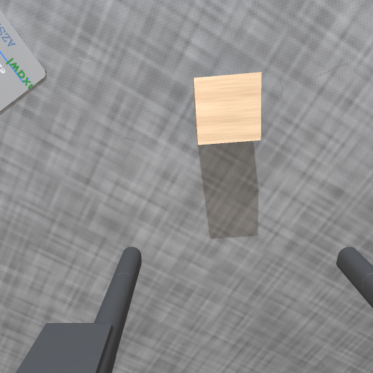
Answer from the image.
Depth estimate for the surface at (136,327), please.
Approximately 21.6 centimetres.
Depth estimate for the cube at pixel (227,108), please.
Approximately 13.1 centimetres.
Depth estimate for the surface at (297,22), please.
Approximately 14.8 centimetres.
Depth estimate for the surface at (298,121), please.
Approximately 16.4 centimetres.
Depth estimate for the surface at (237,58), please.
Approximately 15.4 centimetres.
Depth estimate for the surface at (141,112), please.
Approximately 16.4 centimetres.
